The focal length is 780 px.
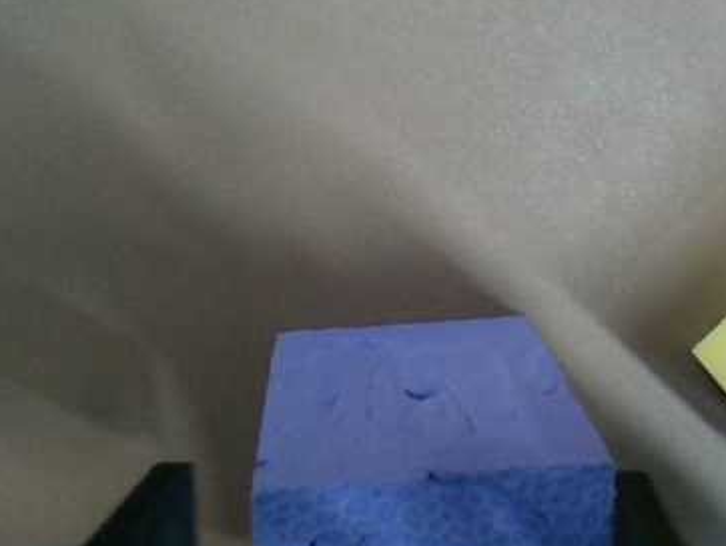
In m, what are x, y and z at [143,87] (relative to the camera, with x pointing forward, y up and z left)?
(0.162, 0.038, 0.044)

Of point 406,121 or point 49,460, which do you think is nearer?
point 406,121

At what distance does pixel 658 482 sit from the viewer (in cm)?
19.7

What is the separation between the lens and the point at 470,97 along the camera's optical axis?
0.534 feet

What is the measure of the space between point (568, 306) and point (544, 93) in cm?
5.0

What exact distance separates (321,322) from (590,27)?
3.47 inches

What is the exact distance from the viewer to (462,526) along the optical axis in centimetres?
12.5

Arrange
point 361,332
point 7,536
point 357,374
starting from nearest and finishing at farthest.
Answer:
point 357,374 < point 361,332 < point 7,536

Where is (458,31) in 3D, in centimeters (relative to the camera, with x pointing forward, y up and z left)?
(15.8, 5.0, -2.0)

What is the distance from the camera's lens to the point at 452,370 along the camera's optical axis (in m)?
0.15

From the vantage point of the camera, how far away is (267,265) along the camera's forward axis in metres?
0.18

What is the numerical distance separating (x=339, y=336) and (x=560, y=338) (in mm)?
53

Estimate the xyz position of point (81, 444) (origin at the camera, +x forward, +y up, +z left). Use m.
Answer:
(0.190, -0.039, 0.064)

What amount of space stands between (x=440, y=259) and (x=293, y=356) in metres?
0.04

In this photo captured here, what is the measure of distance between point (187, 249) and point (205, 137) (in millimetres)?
25

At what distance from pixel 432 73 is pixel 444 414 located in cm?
7.1

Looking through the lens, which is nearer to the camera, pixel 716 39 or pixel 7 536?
pixel 716 39

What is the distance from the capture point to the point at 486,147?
16.7 cm

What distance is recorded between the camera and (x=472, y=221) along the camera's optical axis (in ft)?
0.57

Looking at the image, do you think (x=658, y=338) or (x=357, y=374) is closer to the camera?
(x=357, y=374)

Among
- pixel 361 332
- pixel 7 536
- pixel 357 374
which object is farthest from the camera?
pixel 7 536

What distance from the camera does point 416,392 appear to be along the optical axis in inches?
5.71

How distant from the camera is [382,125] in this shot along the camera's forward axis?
0.541 feet
